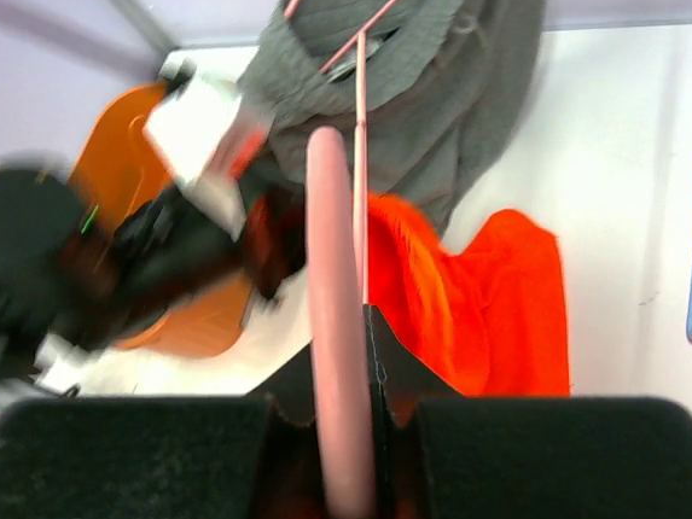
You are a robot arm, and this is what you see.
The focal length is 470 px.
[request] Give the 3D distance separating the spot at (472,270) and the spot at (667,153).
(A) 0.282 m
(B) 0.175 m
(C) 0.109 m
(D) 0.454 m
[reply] A
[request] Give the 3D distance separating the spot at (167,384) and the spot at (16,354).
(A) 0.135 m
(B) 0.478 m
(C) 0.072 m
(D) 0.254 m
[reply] B
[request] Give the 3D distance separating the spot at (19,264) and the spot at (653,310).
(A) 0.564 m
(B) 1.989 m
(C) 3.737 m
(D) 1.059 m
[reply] A
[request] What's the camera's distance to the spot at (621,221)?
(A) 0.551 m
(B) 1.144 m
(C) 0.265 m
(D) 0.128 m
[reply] A
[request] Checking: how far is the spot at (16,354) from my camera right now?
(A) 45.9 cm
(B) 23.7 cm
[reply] B
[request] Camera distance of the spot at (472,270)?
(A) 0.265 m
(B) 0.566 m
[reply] B
